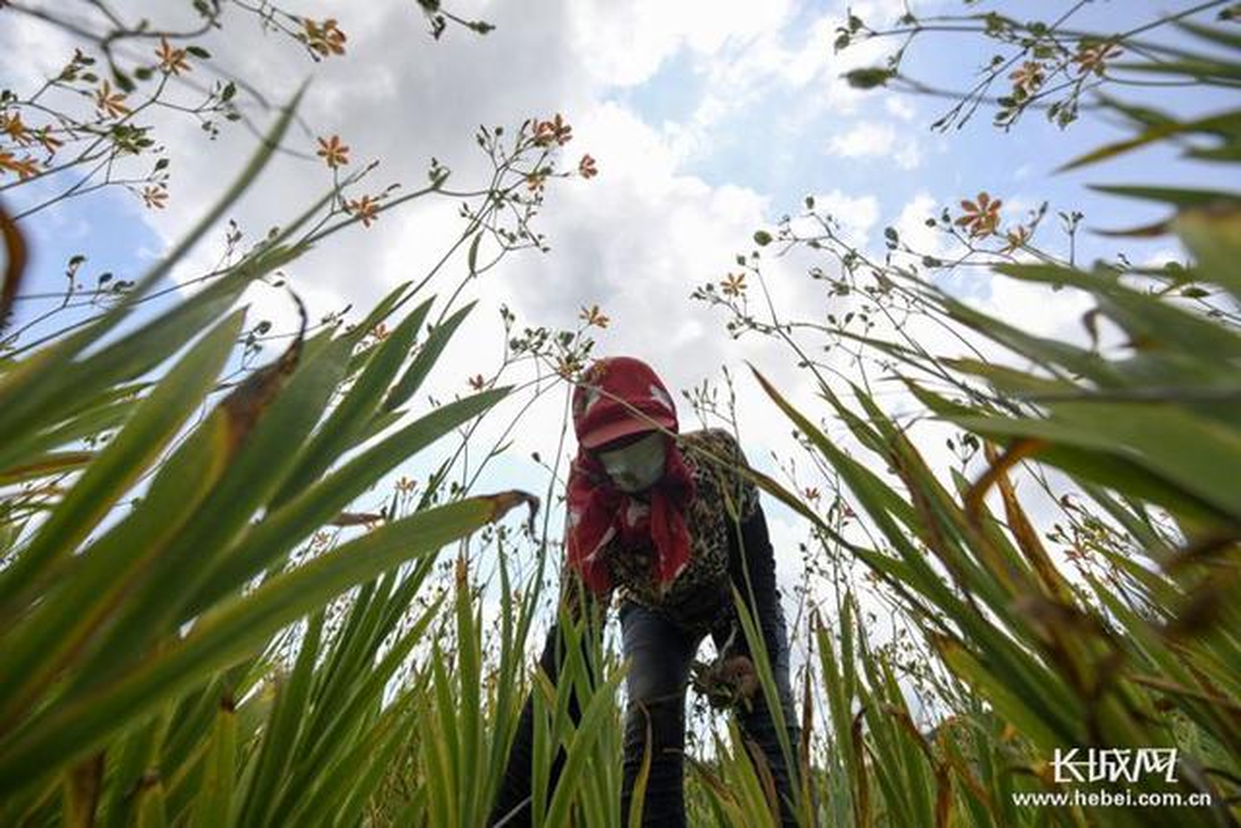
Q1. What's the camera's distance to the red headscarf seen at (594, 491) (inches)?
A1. Roughly 81.9 inches.

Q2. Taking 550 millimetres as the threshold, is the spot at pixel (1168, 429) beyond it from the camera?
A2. No.

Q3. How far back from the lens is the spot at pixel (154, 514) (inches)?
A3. Roughly 19.5 inches.

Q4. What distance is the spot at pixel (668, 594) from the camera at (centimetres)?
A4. Roughly 193.4 centimetres.

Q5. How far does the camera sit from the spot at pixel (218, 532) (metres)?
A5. Roughly 0.501 metres.

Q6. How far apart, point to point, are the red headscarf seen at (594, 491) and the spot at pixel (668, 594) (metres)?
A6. Roughly 0.301 metres.

